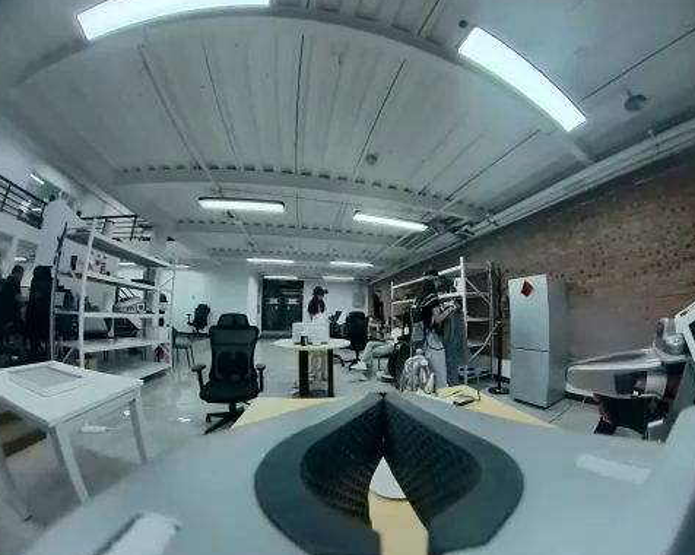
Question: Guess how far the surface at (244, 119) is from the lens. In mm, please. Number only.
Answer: 1814

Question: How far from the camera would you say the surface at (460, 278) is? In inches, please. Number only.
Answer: 127.8

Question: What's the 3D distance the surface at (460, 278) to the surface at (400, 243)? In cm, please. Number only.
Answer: 182.6

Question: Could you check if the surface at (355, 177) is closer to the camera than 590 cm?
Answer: yes

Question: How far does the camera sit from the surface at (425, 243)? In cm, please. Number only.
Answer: 424.8

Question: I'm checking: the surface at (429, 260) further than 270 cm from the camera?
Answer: yes

